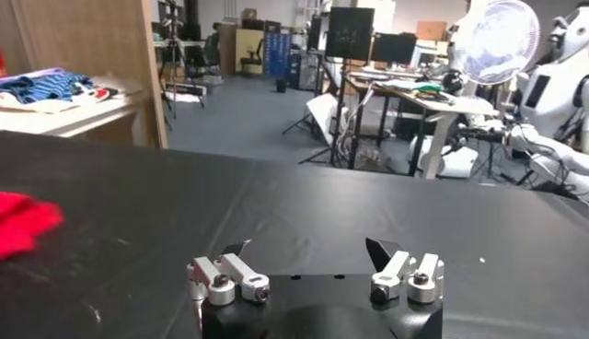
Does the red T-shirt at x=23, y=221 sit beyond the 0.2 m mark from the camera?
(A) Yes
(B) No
A
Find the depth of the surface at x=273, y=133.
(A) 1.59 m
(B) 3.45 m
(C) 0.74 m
B
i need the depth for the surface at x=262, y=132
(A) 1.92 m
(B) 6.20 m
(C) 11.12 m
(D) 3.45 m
D
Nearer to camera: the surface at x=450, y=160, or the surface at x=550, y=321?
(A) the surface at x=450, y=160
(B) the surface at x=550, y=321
B
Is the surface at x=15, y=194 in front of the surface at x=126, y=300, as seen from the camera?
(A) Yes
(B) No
B
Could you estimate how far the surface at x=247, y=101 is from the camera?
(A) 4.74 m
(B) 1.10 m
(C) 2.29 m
A
